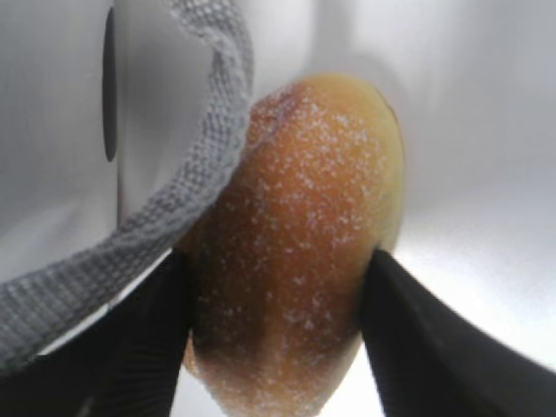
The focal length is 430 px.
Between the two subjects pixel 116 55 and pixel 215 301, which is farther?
pixel 116 55

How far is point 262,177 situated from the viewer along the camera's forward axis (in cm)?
10.2

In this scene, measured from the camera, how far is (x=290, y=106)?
111 millimetres

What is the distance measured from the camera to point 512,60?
0.123 meters

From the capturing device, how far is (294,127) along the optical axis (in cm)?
10.7

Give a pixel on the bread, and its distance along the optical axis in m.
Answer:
(295, 216), 0.100 m

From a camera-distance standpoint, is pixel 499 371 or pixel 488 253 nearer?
pixel 499 371

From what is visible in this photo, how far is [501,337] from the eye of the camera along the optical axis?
14.1 centimetres

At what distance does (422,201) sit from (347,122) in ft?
0.159

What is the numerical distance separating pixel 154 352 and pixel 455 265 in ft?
0.330

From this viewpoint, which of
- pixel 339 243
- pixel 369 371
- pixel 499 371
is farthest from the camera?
pixel 369 371

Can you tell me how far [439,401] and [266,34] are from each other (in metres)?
0.125

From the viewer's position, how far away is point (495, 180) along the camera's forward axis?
0.431 feet

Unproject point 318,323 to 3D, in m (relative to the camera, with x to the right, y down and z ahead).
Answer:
(0.009, 0.031, 0.102)

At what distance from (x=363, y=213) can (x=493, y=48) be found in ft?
0.212

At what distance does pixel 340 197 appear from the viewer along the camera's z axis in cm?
10.3

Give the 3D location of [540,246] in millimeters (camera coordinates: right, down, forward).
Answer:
(79, 16, 130)

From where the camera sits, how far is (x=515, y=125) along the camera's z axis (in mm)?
126
